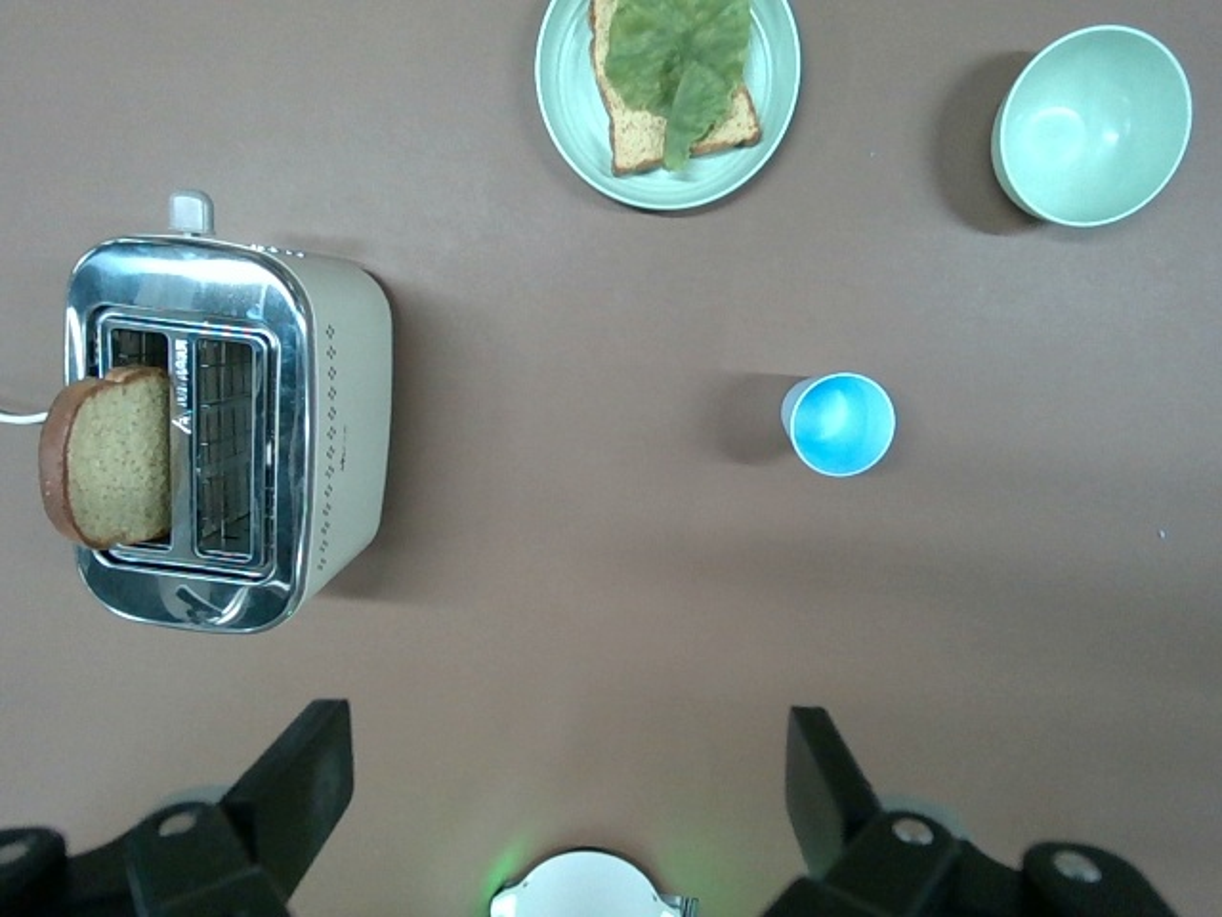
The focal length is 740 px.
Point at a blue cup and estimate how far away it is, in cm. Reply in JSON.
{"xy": [837, 419], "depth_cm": 60.5}
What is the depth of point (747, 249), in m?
0.602
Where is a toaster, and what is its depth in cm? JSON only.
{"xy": [270, 339], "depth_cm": 44.4}
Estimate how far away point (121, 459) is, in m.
0.442
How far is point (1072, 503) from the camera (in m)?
0.641
